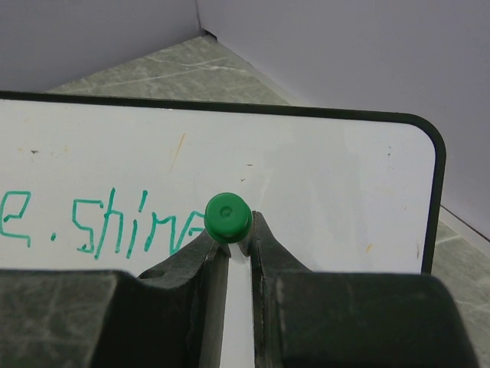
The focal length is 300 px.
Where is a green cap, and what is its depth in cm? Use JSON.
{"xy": [227, 214], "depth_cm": 9.8}
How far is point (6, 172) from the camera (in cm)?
21.3
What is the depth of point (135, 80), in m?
0.573
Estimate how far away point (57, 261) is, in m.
0.212
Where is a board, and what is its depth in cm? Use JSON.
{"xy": [109, 180], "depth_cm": 20.7}
